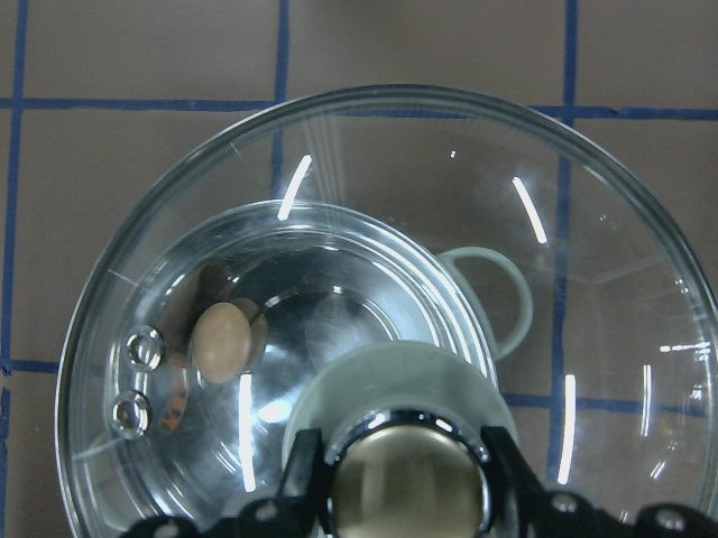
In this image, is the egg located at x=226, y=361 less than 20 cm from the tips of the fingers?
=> Yes.
